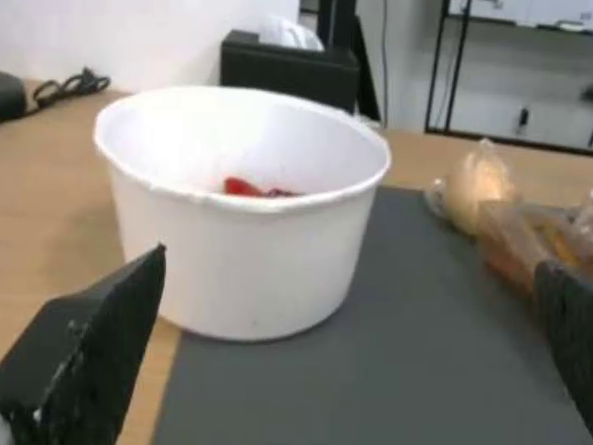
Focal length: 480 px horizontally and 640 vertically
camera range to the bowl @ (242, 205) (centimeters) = 29.2
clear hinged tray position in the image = Not in the image
